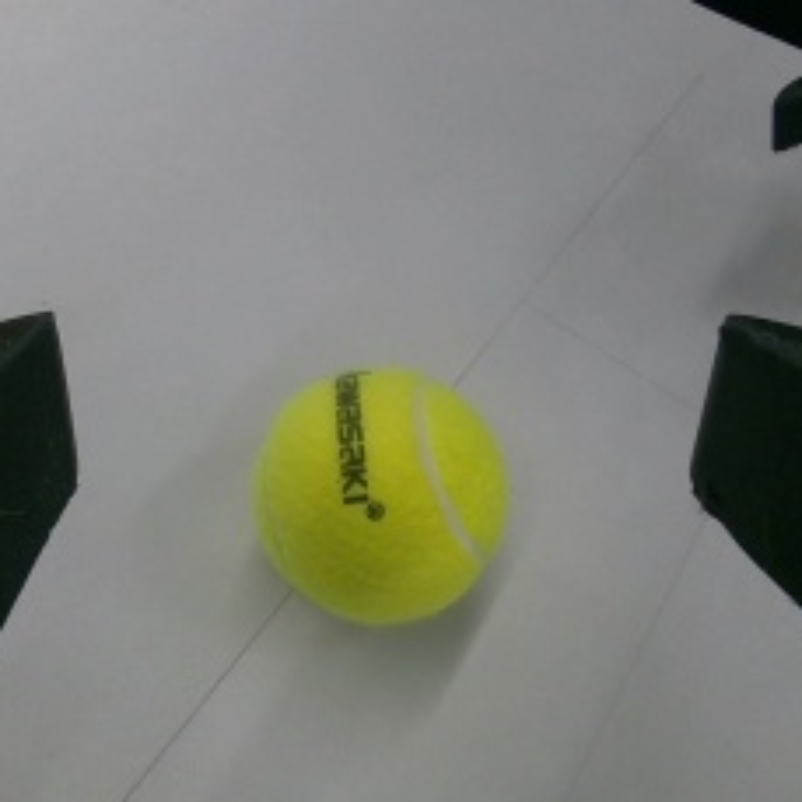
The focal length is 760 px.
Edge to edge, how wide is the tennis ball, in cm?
approx. 6.1 cm
